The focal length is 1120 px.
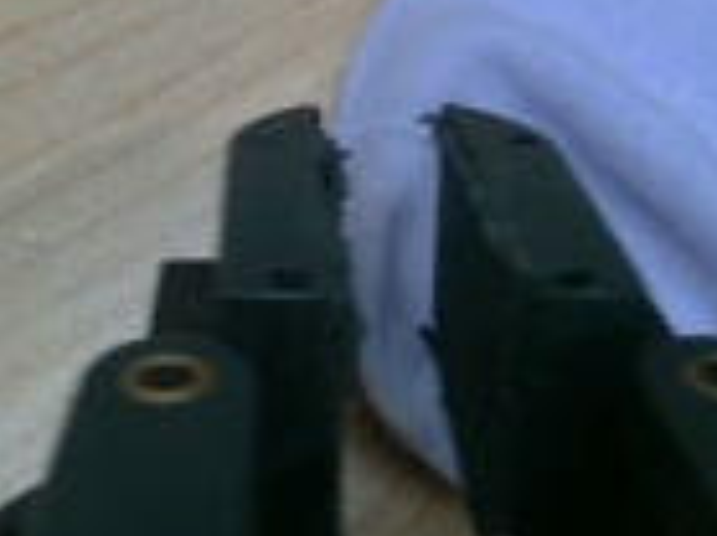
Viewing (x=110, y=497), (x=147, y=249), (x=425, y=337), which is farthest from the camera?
(x=147, y=249)

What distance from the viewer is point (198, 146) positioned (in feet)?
0.404

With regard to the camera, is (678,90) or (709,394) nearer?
(709,394)

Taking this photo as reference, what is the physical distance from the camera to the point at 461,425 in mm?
87

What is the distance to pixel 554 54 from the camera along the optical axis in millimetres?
115

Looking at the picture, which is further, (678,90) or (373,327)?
(678,90)

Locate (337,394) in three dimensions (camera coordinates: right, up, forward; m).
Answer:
(-0.002, -0.008, 0.078)

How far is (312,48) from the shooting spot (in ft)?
0.424

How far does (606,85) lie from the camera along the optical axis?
11.6 centimetres

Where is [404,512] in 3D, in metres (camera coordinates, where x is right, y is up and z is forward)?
(0.004, -0.023, 0.109)

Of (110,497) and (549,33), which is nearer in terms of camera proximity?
(110,497)

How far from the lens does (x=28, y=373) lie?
0.111 metres

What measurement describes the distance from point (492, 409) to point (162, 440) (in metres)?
0.025

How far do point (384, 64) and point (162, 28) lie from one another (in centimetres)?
3.0

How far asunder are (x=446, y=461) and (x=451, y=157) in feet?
0.091

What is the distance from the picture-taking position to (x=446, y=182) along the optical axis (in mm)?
92

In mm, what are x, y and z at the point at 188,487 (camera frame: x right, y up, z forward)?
(-10, -12, 63)

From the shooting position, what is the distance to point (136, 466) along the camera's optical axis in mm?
64

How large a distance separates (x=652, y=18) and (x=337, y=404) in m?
0.070

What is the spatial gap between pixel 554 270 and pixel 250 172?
25mm

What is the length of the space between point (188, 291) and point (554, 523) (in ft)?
0.101

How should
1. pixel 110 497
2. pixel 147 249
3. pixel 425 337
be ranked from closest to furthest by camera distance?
1. pixel 110 497
2. pixel 425 337
3. pixel 147 249

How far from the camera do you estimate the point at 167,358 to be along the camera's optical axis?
0.238 ft
